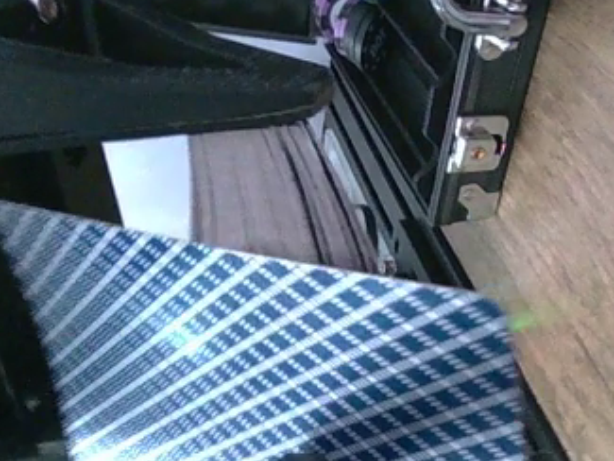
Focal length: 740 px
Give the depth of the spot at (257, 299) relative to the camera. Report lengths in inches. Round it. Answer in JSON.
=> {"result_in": 4}
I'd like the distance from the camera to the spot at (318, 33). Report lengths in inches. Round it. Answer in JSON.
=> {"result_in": 19}
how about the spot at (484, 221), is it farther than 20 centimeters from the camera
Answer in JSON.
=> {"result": true}
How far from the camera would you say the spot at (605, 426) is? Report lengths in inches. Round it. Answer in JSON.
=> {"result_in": 10}
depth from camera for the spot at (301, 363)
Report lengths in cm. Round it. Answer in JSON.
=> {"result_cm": 9}
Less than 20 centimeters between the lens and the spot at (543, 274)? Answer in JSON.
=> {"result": false}
